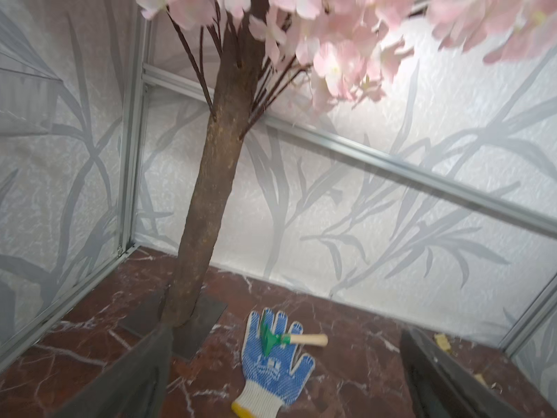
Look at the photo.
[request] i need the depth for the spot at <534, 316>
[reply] The depth is 69.7 cm.
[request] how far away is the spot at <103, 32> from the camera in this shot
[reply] 41.1 cm, roughly.
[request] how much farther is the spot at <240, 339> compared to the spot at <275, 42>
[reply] It's 25.0 cm deeper.
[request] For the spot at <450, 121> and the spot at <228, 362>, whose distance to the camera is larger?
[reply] The spot at <450, 121> is further.
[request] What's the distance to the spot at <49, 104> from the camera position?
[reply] It's about 35.7 cm away.
